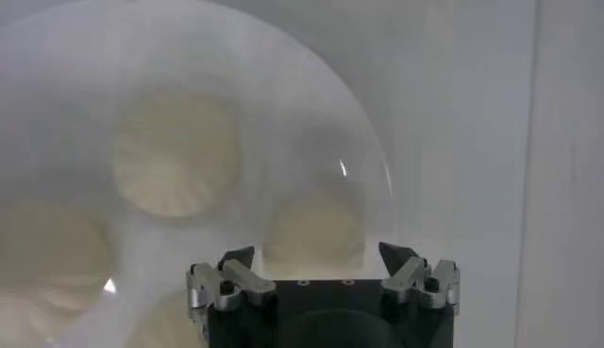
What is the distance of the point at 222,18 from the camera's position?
0.663 ft

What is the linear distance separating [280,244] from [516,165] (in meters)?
0.267

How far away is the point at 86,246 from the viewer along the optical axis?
0.197 metres

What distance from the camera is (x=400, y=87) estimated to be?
276mm

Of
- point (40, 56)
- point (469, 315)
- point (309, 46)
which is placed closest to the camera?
point (40, 56)

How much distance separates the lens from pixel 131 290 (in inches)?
8.12

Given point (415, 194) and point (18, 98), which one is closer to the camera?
point (18, 98)

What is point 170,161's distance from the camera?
21.2cm

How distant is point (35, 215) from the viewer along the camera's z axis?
7.34 inches

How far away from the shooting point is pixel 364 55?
263 mm

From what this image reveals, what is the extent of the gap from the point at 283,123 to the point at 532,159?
280mm

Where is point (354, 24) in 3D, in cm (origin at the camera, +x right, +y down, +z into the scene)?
(4.2, -13.0, 25.9)

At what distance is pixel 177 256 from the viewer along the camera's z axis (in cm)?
21.6

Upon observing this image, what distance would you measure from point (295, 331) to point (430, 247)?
0.204m

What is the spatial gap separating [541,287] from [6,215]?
0.466 m

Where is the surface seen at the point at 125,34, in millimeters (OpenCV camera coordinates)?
(-110, -89, 189)

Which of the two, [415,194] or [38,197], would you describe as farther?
[415,194]
